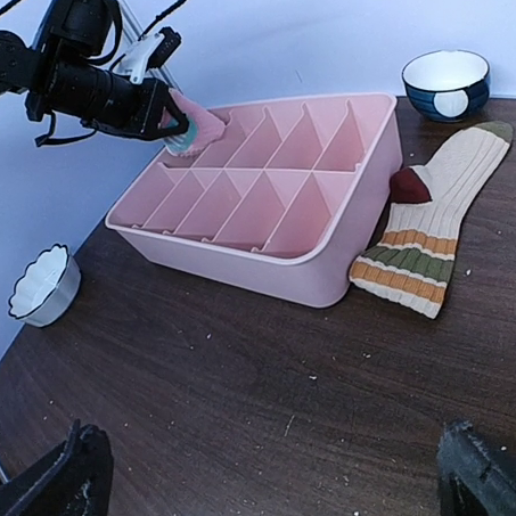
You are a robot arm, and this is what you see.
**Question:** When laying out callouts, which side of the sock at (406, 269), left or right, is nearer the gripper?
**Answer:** Left.

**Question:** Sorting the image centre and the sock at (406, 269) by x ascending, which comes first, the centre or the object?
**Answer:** The centre.

